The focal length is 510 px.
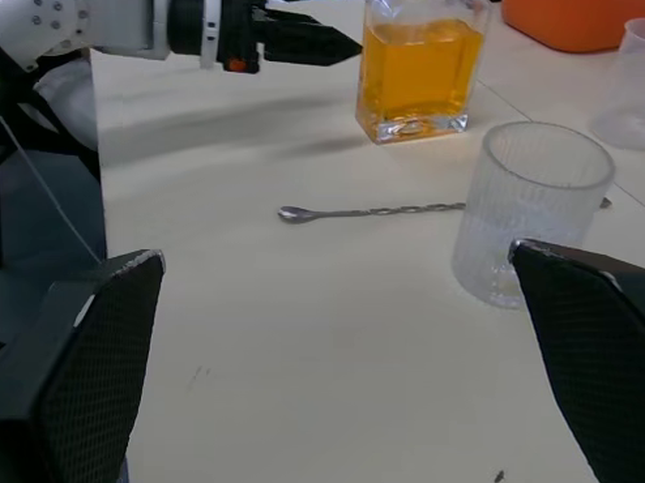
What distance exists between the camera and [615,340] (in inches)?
2.97

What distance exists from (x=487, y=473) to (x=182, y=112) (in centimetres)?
38.8

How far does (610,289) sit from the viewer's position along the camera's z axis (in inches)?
3.00

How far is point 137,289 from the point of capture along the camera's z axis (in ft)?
0.28

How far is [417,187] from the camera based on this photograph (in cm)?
41.0

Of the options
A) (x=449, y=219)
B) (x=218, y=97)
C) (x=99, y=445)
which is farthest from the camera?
(x=218, y=97)

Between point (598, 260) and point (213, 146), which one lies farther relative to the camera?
point (213, 146)

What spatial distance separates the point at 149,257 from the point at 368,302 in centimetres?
23.9

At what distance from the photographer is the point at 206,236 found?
0.35 m

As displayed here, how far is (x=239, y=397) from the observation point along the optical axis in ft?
0.88

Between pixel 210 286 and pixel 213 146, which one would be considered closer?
pixel 210 286

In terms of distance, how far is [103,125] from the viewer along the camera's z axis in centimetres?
45.6

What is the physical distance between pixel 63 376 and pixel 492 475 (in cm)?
23.7

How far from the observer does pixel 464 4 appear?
0.41m

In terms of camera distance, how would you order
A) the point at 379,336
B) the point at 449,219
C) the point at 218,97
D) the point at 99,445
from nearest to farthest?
the point at 99,445
the point at 379,336
the point at 449,219
the point at 218,97

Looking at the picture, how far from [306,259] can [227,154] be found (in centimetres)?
14.0

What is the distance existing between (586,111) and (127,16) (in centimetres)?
43.7

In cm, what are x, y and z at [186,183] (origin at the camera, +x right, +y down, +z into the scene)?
(-10.8, -4.6, 39.9)

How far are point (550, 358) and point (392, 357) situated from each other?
0.20 m

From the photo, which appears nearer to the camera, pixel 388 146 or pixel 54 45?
pixel 54 45

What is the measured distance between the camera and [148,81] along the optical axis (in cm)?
52.2

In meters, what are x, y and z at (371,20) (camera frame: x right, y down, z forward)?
(0.039, -0.178, 0.408)

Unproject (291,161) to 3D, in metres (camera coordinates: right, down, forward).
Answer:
(-0.026, -0.068, 0.427)
